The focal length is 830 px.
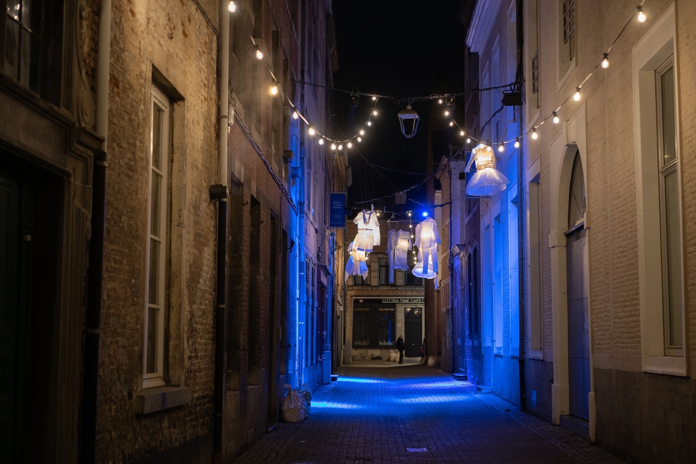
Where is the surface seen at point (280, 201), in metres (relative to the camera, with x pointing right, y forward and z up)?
(-1.22, 15.04, 0.55)

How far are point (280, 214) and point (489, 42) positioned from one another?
9828mm

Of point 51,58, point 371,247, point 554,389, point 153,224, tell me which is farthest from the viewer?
point 371,247

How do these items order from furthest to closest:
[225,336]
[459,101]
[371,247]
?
[459,101]
[371,247]
[225,336]

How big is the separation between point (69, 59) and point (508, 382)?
14671 millimetres

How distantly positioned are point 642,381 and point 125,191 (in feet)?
19.8

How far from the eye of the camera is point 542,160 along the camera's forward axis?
1478 centimetres

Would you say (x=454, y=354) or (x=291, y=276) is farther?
(x=454, y=354)

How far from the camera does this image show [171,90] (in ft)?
25.0

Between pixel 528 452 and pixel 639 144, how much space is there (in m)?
4.05

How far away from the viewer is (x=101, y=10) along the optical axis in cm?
557

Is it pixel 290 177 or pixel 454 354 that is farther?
pixel 454 354

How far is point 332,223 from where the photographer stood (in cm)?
2825

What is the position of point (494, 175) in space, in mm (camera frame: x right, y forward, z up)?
(2978, 16781, 1143)

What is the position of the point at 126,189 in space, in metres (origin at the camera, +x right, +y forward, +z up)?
(-1.66, 6.19, 0.32)

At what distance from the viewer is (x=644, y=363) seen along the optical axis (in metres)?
9.08

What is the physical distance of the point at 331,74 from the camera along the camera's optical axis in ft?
110

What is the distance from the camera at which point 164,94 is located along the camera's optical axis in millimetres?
7758

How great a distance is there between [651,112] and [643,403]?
321 cm

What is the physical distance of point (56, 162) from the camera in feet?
16.6

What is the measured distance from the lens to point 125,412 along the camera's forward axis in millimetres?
6137

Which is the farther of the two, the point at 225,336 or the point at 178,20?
the point at 225,336

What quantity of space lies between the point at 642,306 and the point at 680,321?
575 millimetres
